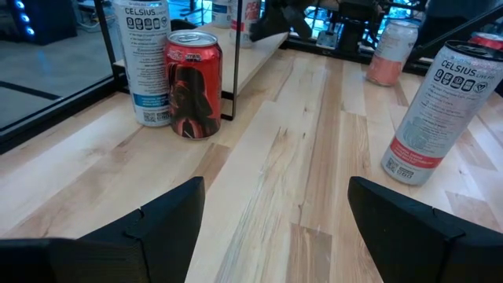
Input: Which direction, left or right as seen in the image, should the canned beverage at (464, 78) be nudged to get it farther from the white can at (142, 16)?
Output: right
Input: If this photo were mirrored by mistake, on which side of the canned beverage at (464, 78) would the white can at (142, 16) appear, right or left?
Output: right
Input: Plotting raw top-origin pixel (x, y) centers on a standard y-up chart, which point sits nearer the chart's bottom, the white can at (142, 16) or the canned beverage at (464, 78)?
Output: the white can
